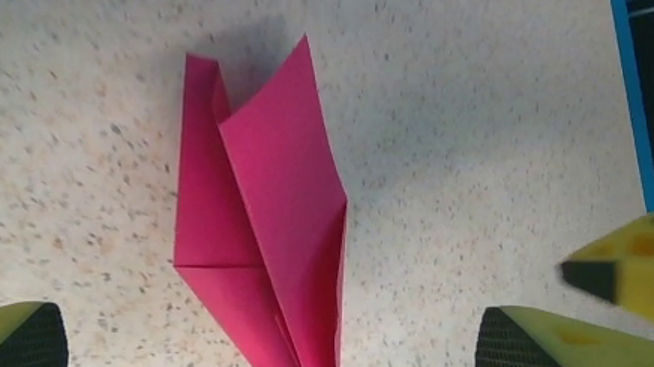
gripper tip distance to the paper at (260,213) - 6.4 inches
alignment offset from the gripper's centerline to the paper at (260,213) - 0.2 inches left, 3.1 inches down
